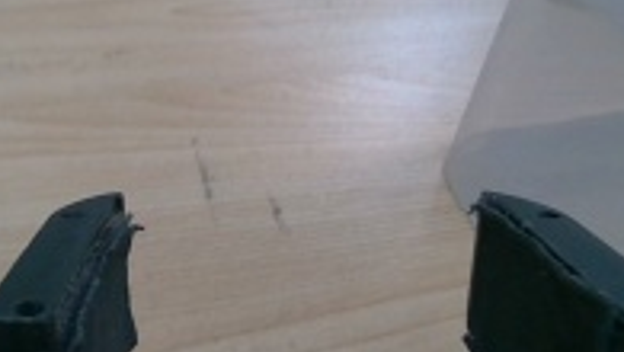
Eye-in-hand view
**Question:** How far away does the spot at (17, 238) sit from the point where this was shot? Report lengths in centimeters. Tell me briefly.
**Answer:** From the viewpoint of this photo, the spot at (17, 238) is 20.6 centimeters away.

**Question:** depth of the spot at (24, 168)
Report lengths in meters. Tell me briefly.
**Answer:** Along the camera's viewing axis, the spot at (24, 168) is 0.226 meters out.

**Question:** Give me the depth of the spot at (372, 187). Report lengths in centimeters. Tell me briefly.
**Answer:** The distance between the lens and the spot at (372, 187) is 24.8 centimeters.

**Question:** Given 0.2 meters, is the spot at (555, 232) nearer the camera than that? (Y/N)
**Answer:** Y

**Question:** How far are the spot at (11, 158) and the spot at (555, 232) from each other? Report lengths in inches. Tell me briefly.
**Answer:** The estimated distance from the spot at (555, 232) to the spot at (11, 158) is 7.5 inches.

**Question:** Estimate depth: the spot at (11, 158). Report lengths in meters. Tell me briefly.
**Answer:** The distance from the camera to the spot at (11, 158) is 0.227 meters.

